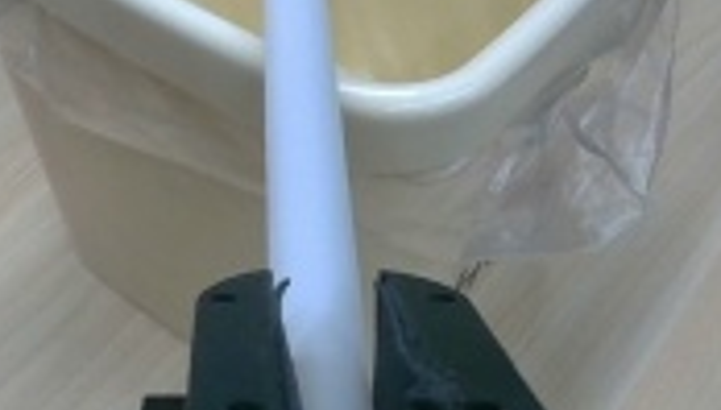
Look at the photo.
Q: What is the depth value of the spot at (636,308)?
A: ~12.8 in
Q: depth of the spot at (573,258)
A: ~13.3 in
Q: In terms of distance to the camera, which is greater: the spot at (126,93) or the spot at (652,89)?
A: the spot at (652,89)
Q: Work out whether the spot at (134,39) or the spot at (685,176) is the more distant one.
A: the spot at (685,176)
